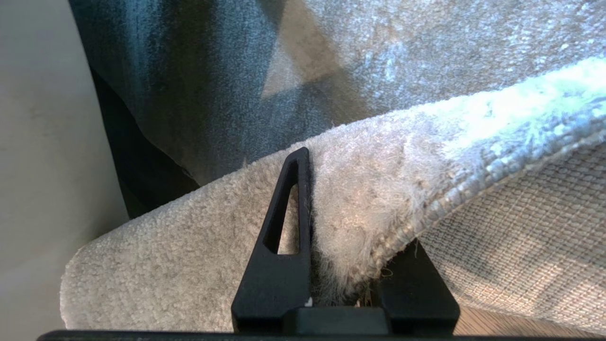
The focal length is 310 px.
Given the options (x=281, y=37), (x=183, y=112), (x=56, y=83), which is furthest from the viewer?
(x=183, y=112)

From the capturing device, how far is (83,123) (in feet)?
0.503

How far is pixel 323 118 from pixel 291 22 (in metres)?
0.082

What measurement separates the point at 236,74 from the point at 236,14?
2.26 inches

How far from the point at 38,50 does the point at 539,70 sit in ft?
0.770

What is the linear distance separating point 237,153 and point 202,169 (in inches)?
4.18

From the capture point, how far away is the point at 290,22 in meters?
0.240

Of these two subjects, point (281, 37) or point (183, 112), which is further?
point (183, 112)

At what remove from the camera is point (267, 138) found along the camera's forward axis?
32.5cm

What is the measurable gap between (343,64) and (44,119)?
0.185 meters

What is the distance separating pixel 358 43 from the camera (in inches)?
8.41

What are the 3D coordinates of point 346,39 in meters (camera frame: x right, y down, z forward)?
(0.027, -0.097, 0.217)

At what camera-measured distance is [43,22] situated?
0.114 m

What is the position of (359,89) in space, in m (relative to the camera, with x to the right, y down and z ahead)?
(0.039, -0.064, 0.231)

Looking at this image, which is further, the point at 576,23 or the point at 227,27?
the point at 227,27

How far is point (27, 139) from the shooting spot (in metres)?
0.130

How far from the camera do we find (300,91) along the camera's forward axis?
26.7cm

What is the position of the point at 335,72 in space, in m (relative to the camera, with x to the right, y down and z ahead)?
(0.021, -0.079, 0.236)

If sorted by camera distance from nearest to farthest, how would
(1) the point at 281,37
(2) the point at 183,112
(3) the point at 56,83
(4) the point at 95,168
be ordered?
(3) the point at 56,83 → (4) the point at 95,168 → (1) the point at 281,37 → (2) the point at 183,112

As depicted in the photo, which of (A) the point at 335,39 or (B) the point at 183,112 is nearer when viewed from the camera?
(A) the point at 335,39

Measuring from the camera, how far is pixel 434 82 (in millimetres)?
195

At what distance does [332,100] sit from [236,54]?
11.6 centimetres

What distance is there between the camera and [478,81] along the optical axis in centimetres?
18.0
